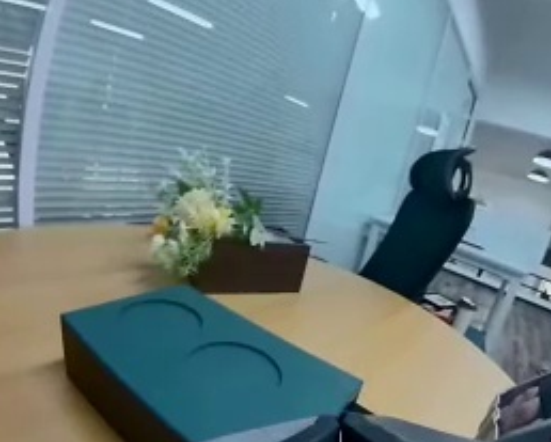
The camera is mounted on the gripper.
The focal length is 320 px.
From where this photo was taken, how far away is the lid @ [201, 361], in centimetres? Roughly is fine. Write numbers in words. twenty-five centimetres
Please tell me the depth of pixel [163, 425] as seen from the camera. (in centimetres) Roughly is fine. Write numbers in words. eighteen centimetres
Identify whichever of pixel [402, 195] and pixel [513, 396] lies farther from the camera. pixel [402, 195]
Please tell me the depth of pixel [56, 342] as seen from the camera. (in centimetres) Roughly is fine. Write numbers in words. thirty-one centimetres
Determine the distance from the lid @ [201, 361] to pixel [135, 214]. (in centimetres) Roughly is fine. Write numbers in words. sixty-seven centimetres
